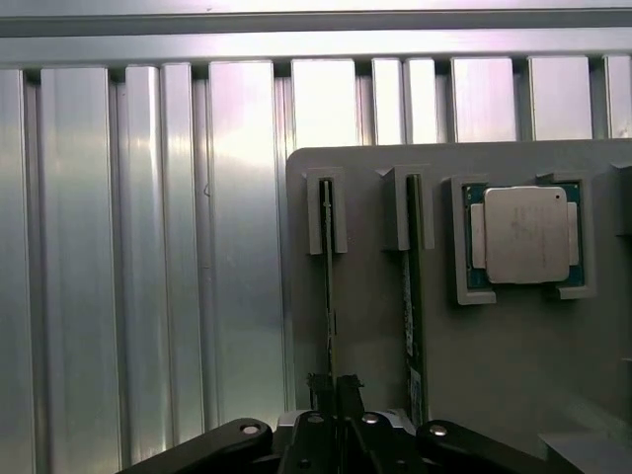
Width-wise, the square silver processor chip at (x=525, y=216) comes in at 38 millimetres.
